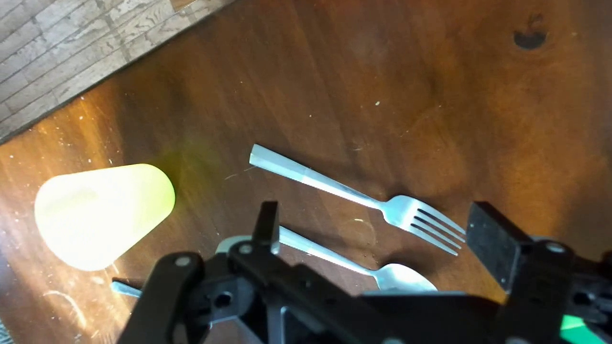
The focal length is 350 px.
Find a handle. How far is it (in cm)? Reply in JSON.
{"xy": [268, 160], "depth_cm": 30.3}
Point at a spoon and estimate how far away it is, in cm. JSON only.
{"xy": [396, 277], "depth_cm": 29.7}
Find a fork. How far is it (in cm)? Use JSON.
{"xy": [409, 214], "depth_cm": 28.3}
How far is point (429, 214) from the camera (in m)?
0.281
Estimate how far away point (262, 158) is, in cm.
30.4
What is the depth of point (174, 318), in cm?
8.5
